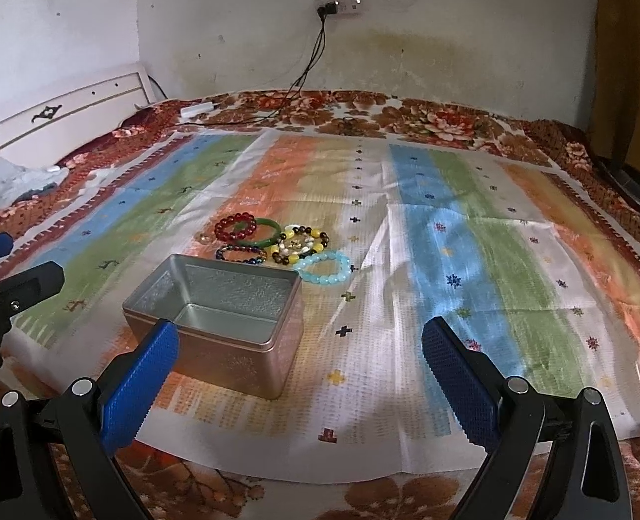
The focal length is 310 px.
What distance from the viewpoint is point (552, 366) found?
0.24 metres

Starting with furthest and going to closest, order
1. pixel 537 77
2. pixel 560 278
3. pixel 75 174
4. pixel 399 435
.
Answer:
1. pixel 537 77
2. pixel 75 174
3. pixel 560 278
4. pixel 399 435

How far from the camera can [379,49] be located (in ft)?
3.06

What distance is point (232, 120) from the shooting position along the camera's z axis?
967 mm

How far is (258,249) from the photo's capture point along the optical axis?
15.98 inches

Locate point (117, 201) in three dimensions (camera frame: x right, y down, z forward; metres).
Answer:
(-0.414, -0.115, 0.516)

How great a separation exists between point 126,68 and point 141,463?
150.0cm

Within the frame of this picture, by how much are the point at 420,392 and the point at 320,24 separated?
119.9cm

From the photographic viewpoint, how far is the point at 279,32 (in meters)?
0.94

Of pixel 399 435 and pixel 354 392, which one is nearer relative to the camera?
pixel 399 435

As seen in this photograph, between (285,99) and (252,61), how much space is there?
9.21 inches

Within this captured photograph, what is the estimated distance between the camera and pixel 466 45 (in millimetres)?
839

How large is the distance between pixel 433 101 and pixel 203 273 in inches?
42.84

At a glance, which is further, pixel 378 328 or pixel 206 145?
pixel 206 145

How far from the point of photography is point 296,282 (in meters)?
0.25

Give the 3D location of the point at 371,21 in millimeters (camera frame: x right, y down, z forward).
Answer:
(205, -875, 861)

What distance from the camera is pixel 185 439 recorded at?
193 mm

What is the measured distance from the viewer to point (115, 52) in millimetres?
890

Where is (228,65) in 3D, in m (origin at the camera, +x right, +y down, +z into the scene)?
(-0.381, -0.818, 1.054)

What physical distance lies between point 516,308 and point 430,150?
0.59 m

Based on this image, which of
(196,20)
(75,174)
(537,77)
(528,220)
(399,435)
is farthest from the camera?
(196,20)

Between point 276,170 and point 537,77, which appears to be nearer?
point 276,170

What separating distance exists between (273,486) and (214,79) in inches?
54.77
